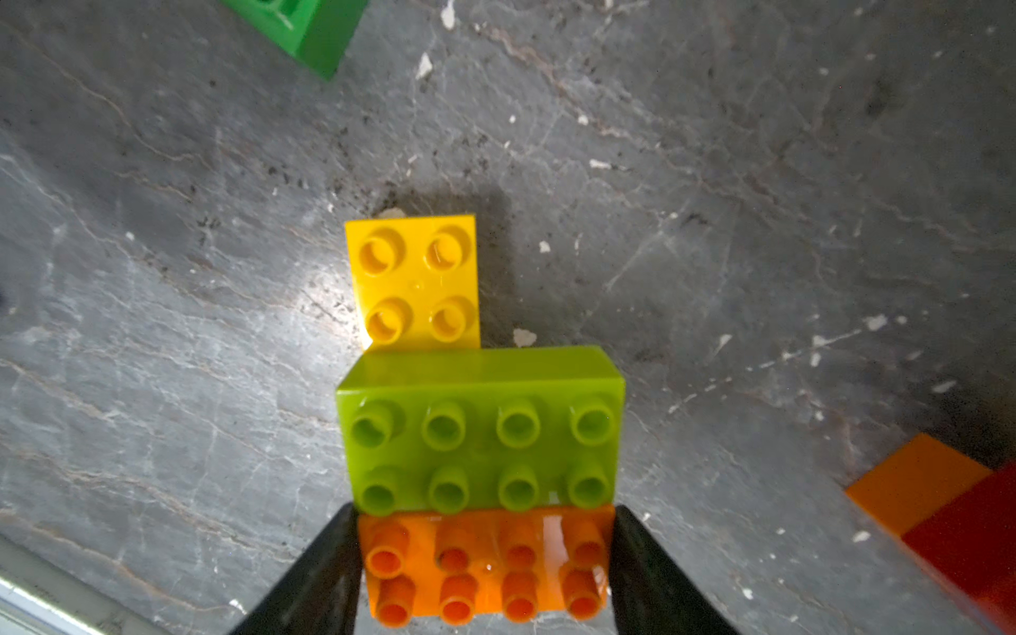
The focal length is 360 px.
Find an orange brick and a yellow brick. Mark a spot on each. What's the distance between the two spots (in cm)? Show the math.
Orange brick: pixel (483, 567), depth: about 9.0 cm
Yellow brick: pixel (416, 279), depth: about 8.9 cm
Difference in the image plane: about 7.0 cm
Depth difference = 9.0 - 8.9 = 0.1 cm
Total distance = sqrt(difference in the image plane^2 + depth difference^2) = sqrt(7.0^2 + 0.1^2) = 7.0 cm
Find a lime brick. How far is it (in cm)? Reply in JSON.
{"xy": [481, 428], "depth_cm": 8.2}
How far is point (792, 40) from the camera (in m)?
0.092
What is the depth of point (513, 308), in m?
0.112
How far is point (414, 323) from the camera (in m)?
0.092
